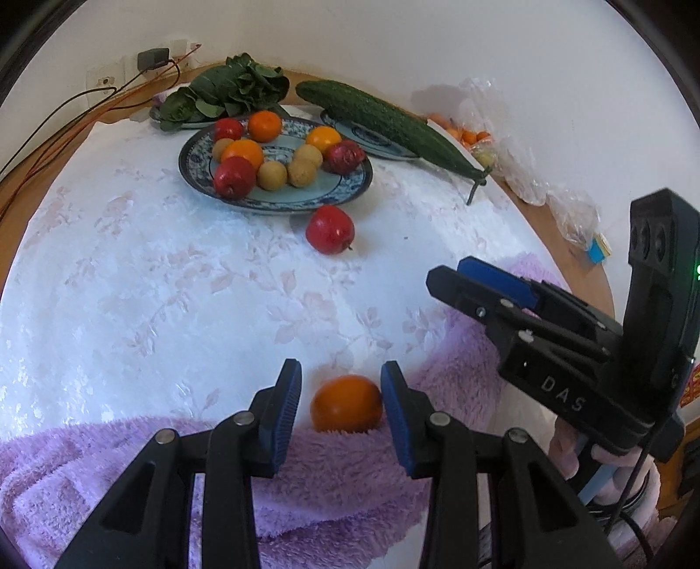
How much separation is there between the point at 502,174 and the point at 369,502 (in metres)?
0.539

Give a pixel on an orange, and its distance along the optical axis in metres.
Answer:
[347,409], 0.106 metres

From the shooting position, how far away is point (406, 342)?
0.545 feet

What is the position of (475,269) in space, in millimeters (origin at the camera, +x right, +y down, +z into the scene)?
(90, -19, 160)

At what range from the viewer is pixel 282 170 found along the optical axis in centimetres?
18.7

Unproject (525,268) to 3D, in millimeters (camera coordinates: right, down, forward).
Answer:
(197, -32, 231)

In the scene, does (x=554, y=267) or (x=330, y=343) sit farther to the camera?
(x=554, y=267)

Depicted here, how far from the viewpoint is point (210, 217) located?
0.568 ft

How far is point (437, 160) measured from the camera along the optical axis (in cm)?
27.0

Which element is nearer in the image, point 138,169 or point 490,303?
point 490,303

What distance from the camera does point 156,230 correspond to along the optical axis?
0.155 meters

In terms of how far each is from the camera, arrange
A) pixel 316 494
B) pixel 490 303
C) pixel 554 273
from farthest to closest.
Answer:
pixel 554 273 → pixel 490 303 → pixel 316 494

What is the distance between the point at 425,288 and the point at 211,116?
26.7 cm

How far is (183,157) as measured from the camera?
175mm

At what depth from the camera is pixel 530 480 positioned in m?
0.044

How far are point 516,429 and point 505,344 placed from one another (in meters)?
0.036

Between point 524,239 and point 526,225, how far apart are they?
23 millimetres

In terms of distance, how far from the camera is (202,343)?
0.426 feet
